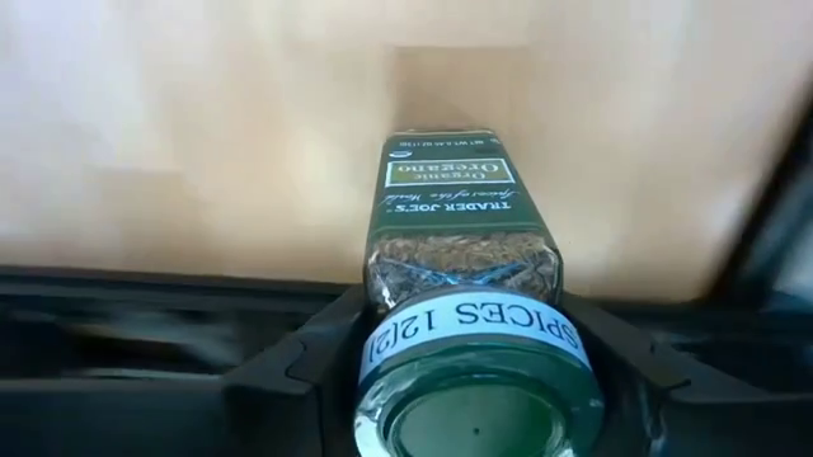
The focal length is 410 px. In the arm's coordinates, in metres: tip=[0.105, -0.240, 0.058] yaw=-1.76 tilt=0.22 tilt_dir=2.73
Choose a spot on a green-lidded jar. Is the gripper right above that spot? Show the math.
Green-lidded jar: at (478, 386)
Where the gripper would land: (443, 189)
Offset right in the image ≈ 0.003 m
Offset up in the image ≈ 0.018 m, ignoring height (the point only appears below the landing spot because of the viewpoint)
Image right, in the arm's axes = (cos(yaw), sin(yaw)) = (cos(-1.76), sin(-1.76)) = (-0.188, -0.982)
Image up, in the arm's axes = (-sin(yaw), cos(yaw)) = (0.982, -0.188)
Move = offset right · image right + offset up · image up = 0.003 · (-0.188, -0.982) + 0.018 · (0.982, -0.188) = (0.017, -0.006) m
New position = tip + move = (0.105, -0.240) + (0.017, -0.006) = (0.122, -0.246) m
Length of the move = √(0.017² + (-0.006)²) = 0.018 m
Lined up (within 0.02 m)? 0.018 < 0.02, so yes
